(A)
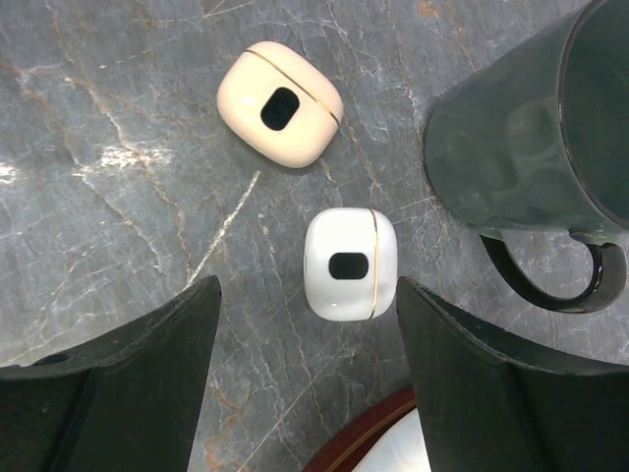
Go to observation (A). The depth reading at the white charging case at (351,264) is 17.2cm.
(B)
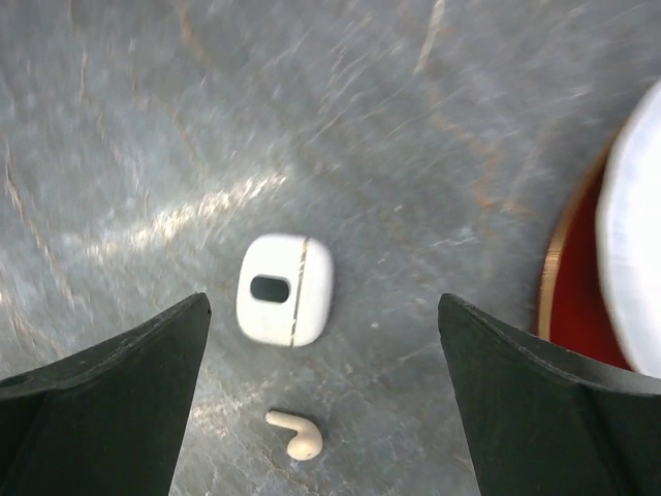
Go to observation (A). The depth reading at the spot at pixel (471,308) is 22.1cm.
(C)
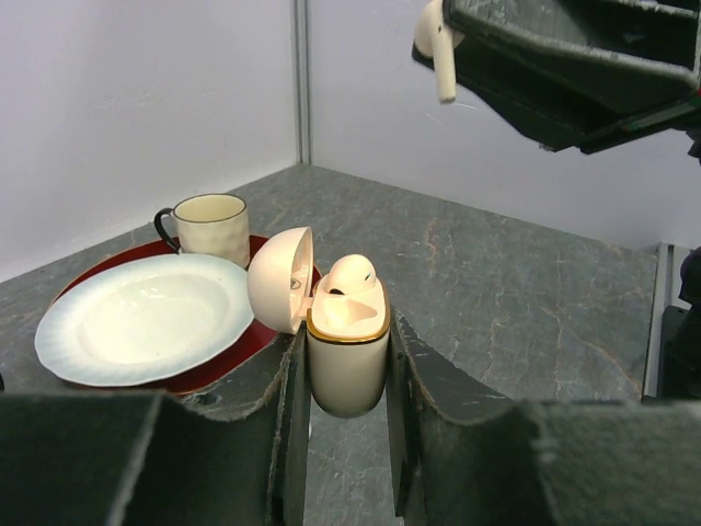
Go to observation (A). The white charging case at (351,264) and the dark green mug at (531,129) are 8.7cm apart.
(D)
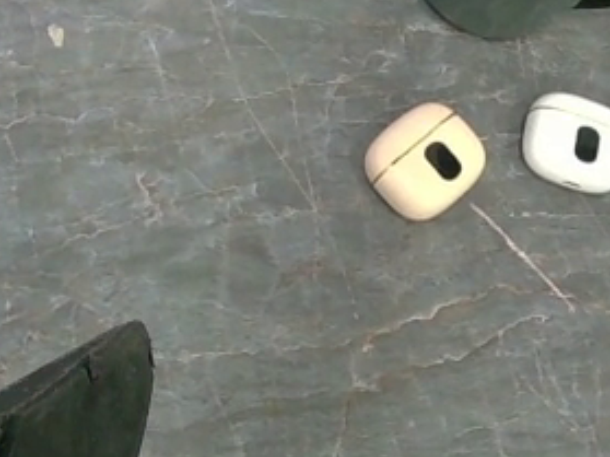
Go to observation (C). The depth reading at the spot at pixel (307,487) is 32.8cm.
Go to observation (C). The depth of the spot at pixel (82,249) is 64.0cm.
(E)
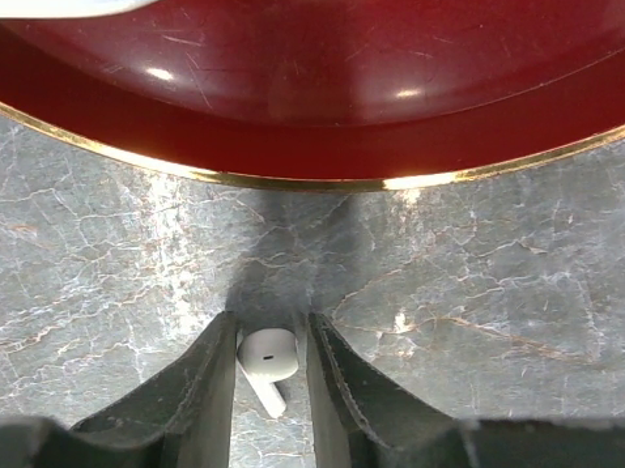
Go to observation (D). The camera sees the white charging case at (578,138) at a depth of 39.3cm.
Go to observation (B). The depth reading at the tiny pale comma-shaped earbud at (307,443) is 19.7cm.
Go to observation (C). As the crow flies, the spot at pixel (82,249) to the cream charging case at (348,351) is 67.4cm.
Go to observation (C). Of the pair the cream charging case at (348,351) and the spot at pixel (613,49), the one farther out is the spot at pixel (613,49).
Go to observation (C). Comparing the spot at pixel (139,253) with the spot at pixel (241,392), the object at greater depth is the spot at pixel (139,253).
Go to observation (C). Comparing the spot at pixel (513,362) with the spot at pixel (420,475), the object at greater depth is the spot at pixel (513,362).
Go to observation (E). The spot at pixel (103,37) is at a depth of 12.2cm.
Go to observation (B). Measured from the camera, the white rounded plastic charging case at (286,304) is 18.7cm away.
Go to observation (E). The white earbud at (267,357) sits 14.8cm from the camera.
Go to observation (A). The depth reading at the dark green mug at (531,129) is 13.7cm.
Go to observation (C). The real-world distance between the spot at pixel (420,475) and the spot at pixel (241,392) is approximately 3.5cm.
